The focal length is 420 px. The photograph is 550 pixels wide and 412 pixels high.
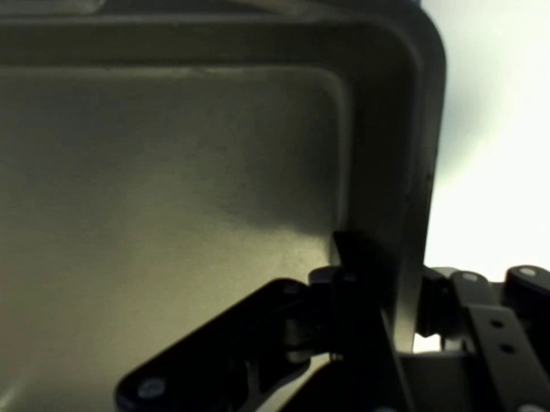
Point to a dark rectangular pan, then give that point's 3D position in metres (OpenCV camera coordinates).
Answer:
[173,172], at (-0.041, -0.014, 0.171)

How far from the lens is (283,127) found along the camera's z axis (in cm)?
16.5

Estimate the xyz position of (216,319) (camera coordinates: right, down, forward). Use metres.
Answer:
(-0.015, 0.029, 0.107)

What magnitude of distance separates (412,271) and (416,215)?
0.68 inches

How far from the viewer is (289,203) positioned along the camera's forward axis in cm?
17.5

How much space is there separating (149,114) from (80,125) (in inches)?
1.08

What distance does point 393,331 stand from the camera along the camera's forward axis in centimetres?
12.6

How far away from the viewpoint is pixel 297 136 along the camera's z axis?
0.545 feet

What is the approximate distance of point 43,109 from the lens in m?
0.162

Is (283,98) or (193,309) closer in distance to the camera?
(283,98)

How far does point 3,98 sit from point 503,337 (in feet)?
0.596

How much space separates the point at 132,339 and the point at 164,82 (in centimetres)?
12.0

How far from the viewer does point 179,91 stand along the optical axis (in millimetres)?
160

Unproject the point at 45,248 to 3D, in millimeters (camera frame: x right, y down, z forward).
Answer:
(-99, 18, 184)

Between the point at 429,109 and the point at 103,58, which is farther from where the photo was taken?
the point at 103,58

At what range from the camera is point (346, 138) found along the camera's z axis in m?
0.164

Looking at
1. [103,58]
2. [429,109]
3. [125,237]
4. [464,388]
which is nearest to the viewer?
[464,388]

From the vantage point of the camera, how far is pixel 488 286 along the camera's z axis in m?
0.118
